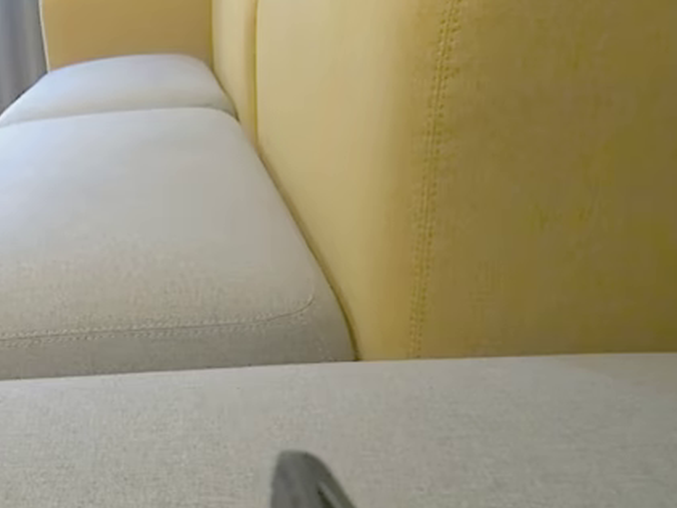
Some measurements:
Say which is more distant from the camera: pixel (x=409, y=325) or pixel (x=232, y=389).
pixel (x=409, y=325)

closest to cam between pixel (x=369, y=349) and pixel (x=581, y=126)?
pixel (x=581, y=126)

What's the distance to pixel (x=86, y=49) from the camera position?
113.8 inches

